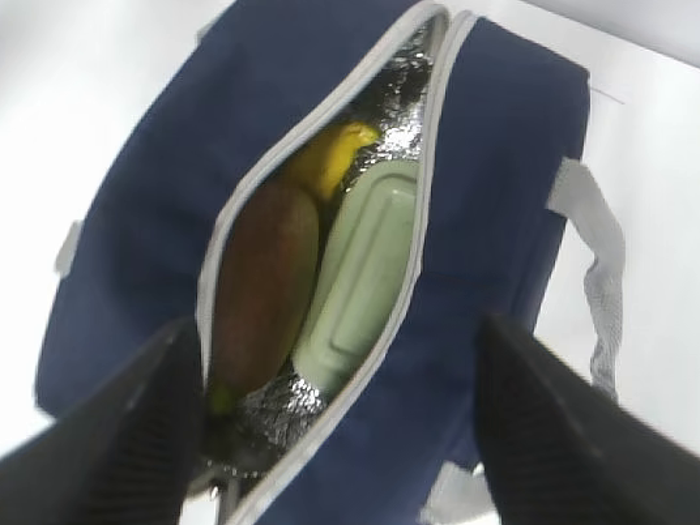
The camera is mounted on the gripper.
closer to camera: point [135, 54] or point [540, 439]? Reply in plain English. Closer: point [540, 439]
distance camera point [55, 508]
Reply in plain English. 66mm from the camera.
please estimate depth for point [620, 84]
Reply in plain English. I'd estimate 431mm.
